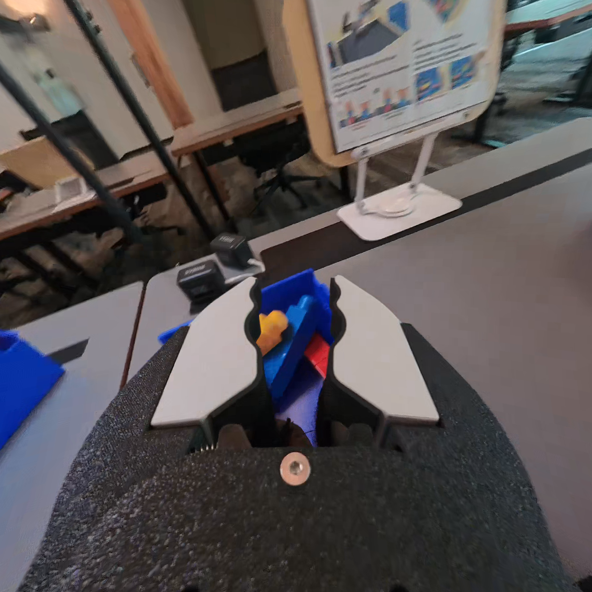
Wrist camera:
[request] Please report the distance between the lens and the point at (463, 16). (in cm) Tell me briefly.
[reply] About 37.1 cm.
[request] Distance from camera to the point at (141, 393): does it exceed 11 cm?
[reply] no
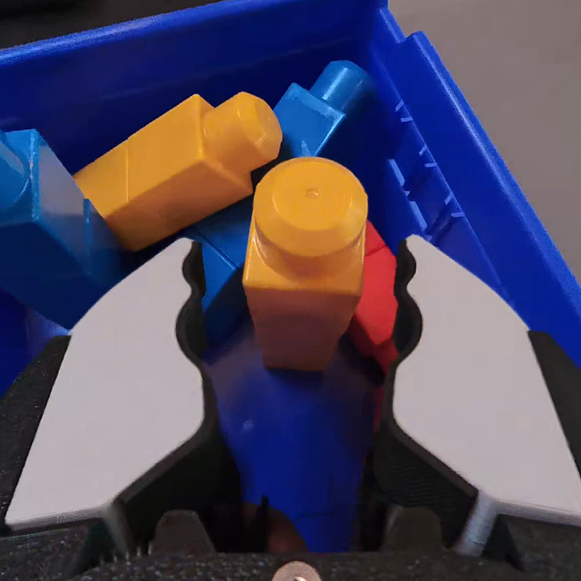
[request] Please report the distance between the lens and the point at (426, 61). (in cm) Tell me briefly.
[reply] About 16.5 cm.
[request] Distance from camera to the point at (426, 101): does it exceed 38 cm?
[reply] no
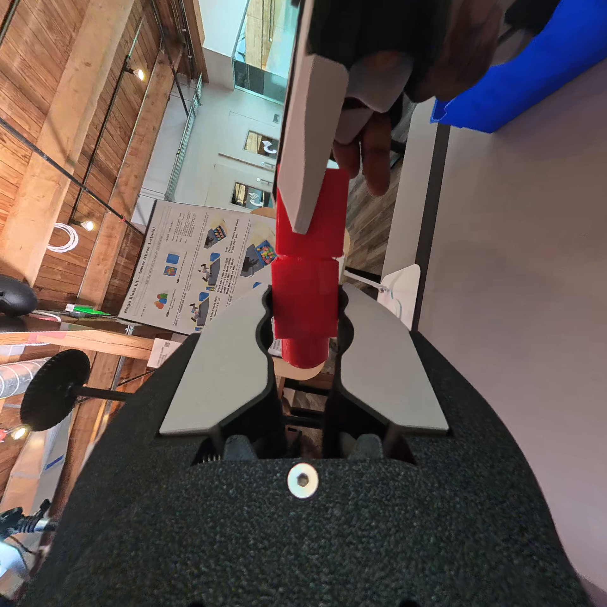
[request] Please report the distance between the lens and the point at (345, 132). (in cm) Tell me briefly.
[reply] About 13.3 cm.
[request] Distance from camera to the point at (70, 145): does it exceed 100 cm?
[reply] yes
